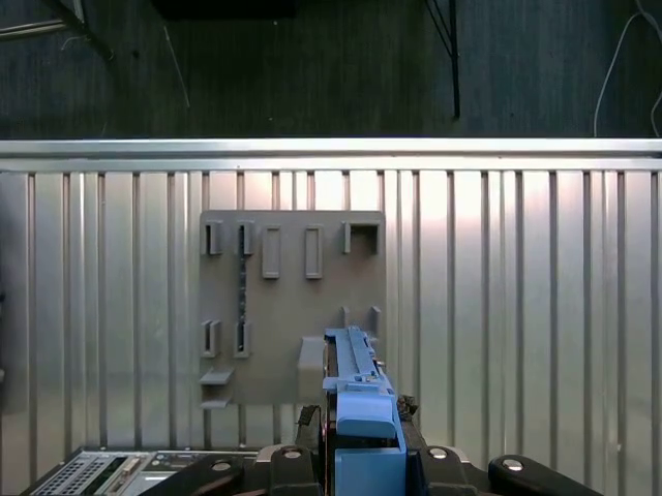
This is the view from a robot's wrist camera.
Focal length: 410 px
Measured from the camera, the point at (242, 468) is 102mm away.
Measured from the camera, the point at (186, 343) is 461mm away.
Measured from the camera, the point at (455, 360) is 466mm away.
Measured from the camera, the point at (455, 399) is 466mm away.
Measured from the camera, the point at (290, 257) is 450mm away.
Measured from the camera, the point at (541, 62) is 1296mm away.
